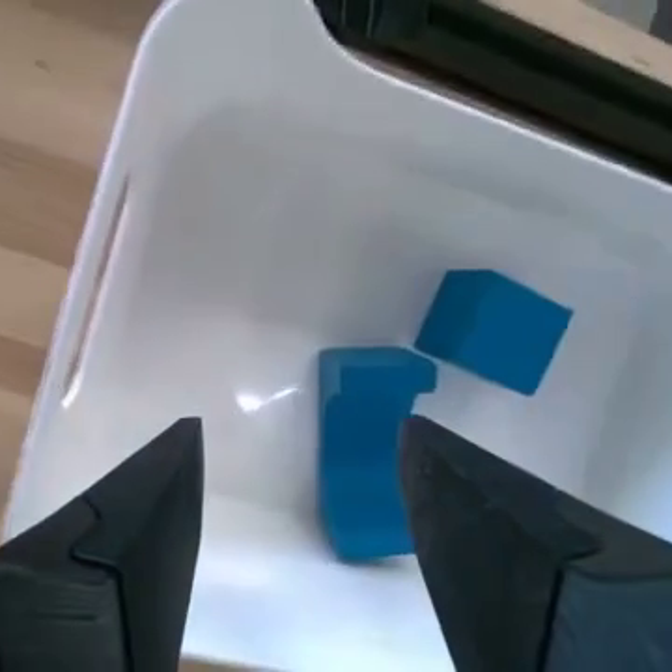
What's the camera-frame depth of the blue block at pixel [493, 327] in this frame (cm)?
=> It's about 18.2 centimetres away.
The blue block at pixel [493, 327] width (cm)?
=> Somewhere near 4.1 centimetres.
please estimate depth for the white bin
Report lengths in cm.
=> About 19.9 centimetres.
